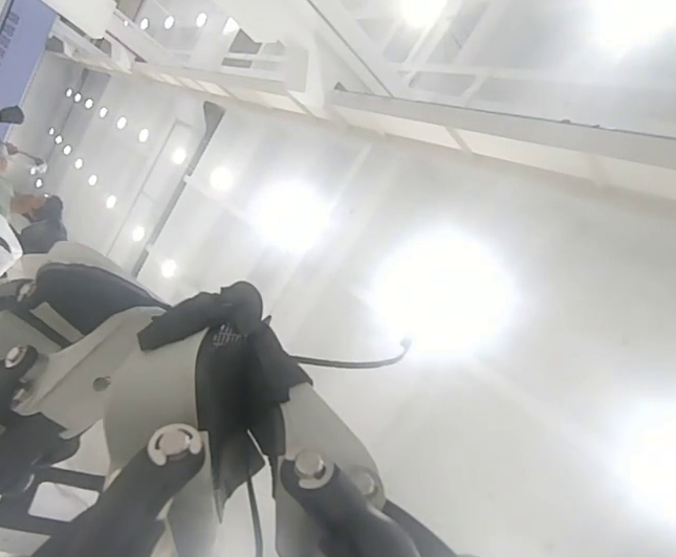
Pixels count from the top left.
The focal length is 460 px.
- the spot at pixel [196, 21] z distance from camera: 22.5 ft
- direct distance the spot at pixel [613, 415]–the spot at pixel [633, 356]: 1.4 ft
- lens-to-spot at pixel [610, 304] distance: 12.2 ft
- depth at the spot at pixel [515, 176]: 14.7 ft
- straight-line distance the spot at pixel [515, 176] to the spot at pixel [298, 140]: 8.8 ft
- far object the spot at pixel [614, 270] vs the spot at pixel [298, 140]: the spot at pixel [298, 140]
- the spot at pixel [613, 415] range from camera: 11.3 ft
